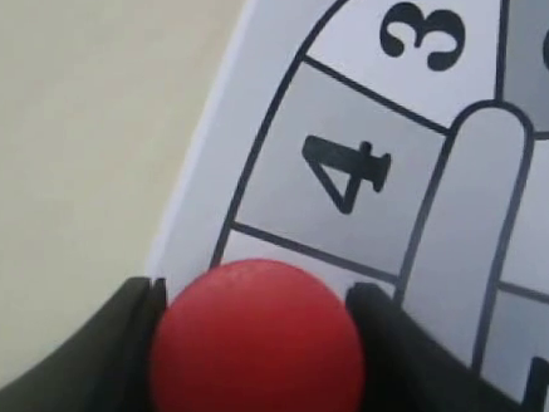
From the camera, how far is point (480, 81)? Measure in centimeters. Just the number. 16
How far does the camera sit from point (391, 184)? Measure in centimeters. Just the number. 16
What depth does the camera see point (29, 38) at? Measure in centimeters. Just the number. 18
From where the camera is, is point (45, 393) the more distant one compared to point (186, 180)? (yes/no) no
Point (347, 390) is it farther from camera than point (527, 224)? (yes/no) no
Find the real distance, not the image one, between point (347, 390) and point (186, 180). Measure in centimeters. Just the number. 8
